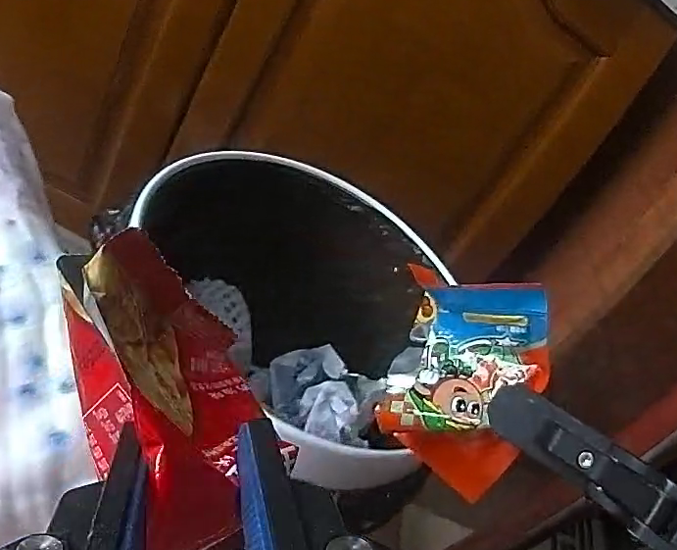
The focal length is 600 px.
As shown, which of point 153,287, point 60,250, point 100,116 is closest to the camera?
point 153,287

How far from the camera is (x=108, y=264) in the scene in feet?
0.393

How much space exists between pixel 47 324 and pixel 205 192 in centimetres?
13.3

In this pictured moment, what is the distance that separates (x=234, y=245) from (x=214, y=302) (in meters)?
0.037

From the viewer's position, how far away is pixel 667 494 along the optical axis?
0.454 feet

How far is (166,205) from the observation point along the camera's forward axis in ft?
0.962

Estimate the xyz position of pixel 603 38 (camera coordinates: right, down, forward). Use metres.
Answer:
(0.303, -0.251, 0.586)

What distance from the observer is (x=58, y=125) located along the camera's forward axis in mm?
712

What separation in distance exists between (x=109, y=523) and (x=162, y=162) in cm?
70.6

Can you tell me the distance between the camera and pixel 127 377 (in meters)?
0.106

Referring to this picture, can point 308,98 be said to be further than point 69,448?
Yes

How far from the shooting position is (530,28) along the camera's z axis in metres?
0.594

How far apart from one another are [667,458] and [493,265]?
1.248ft

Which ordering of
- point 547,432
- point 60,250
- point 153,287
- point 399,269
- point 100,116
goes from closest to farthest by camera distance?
point 153,287
point 547,432
point 60,250
point 399,269
point 100,116

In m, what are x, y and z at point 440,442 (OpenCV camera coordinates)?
(0.040, 0.062, 0.222)

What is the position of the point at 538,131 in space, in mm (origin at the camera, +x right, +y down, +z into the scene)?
(238, -162, 664)

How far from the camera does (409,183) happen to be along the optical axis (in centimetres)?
72.3

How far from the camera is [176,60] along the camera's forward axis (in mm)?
649

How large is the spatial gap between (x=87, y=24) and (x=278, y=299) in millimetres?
460

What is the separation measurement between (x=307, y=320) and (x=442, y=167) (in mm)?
370

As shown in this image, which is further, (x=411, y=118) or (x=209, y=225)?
(x=411, y=118)

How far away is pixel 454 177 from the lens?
2.336ft

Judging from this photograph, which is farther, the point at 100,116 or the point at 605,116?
the point at 100,116
